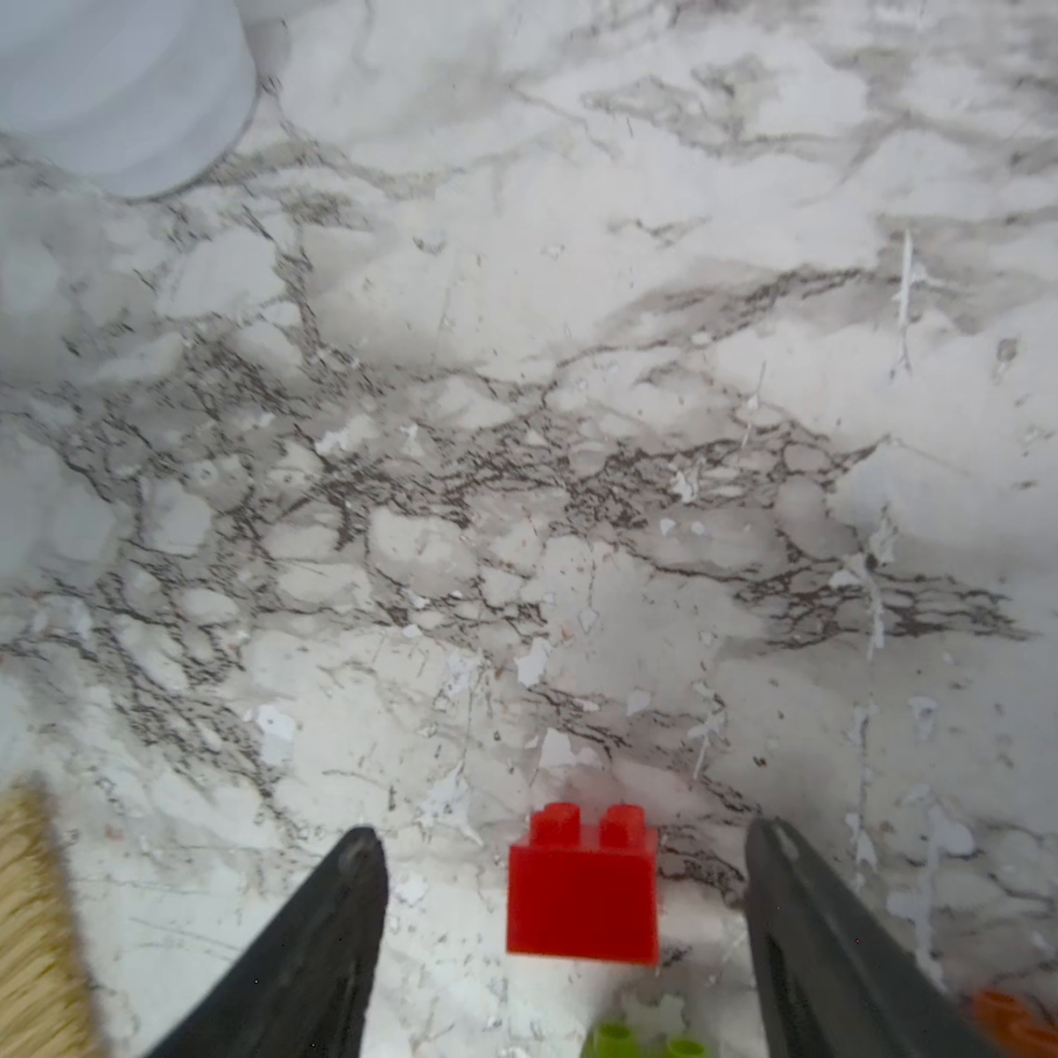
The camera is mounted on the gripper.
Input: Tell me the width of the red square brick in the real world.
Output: 3.1 cm
